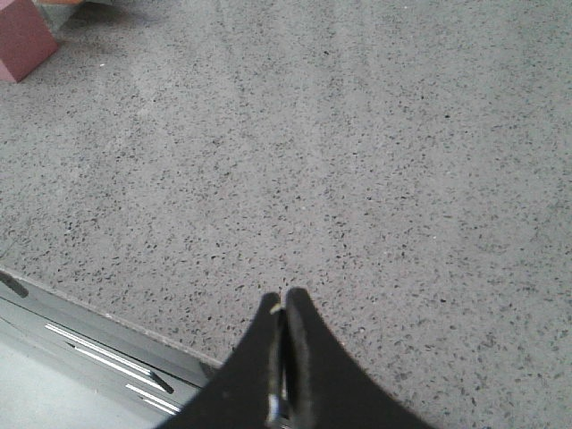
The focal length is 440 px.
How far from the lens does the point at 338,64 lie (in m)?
0.36

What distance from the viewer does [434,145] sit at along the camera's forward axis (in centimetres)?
29.0

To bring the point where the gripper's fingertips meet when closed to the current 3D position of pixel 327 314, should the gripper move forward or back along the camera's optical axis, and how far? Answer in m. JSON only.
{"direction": "forward", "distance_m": 0.107}

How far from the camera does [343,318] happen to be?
22.2 cm

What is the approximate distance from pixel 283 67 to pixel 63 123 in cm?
18.9

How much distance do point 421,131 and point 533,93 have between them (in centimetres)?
8.5

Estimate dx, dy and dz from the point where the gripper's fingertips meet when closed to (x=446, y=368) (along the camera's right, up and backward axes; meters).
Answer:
(0.070, -0.042, -0.082)

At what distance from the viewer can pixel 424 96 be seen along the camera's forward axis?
12.72 inches

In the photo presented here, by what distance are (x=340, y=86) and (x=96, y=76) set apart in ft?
0.73

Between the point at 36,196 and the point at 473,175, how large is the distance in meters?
0.30

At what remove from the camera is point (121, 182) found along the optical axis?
30.9 centimetres

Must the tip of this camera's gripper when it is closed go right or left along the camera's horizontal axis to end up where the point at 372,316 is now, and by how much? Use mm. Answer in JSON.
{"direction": "right", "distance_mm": 41}

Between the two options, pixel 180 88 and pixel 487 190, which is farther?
pixel 180 88

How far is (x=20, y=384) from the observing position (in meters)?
1.05

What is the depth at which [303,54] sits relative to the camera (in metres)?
0.38

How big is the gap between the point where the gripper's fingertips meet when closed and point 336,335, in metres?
0.11

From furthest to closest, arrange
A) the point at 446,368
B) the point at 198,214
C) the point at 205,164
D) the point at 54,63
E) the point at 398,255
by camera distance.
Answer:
the point at 54,63, the point at 205,164, the point at 198,214, the point at 398,255, the point at 446,368

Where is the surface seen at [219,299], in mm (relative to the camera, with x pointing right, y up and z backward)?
(-38, -52, -239)

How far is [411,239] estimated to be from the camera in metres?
0.25

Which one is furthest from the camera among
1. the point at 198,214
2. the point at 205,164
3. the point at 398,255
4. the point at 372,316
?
the point at 205,164

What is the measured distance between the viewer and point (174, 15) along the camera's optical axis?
0.45 metres

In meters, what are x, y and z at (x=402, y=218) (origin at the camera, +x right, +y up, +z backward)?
(0.066, -0.008, -0.256)

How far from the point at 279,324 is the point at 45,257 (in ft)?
0.78

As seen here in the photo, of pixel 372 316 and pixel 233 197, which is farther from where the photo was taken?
pixel 233 197

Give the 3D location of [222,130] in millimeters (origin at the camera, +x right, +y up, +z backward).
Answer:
(-50, 57, -332)

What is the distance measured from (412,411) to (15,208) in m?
0.28
